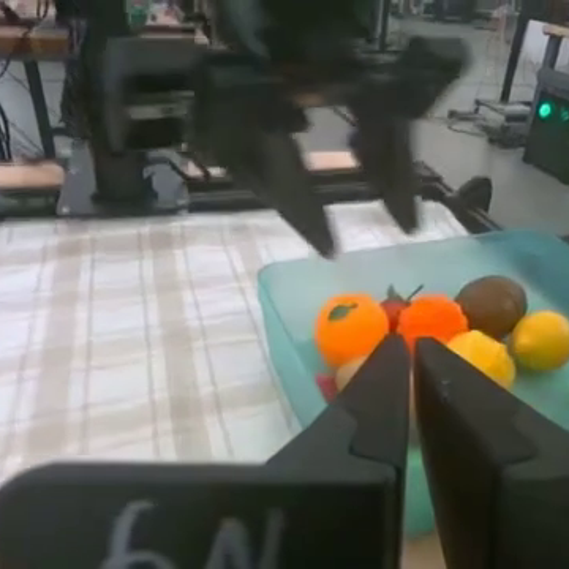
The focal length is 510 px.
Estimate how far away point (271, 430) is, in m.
0.32
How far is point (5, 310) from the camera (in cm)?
39.1
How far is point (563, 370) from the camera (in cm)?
39.0
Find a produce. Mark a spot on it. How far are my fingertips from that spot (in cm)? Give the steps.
Where the fingertips would meet: pixel (406, 368), depth ≈ 10.9 cm
Produce: pixel (430, 321), depth ≈ 35.5 cm
Ahead = object depth - fingertip depth = 35.5 - 10.9 = 24.6 cm
Right of the fingertips ≈ 4.1 cm
Down from the fingertips ≈ 1.0 cm
Total distance = √(ahead² + right² + down²) = √(24.6² + 4.1² + 1.0²) = 25.0 cm
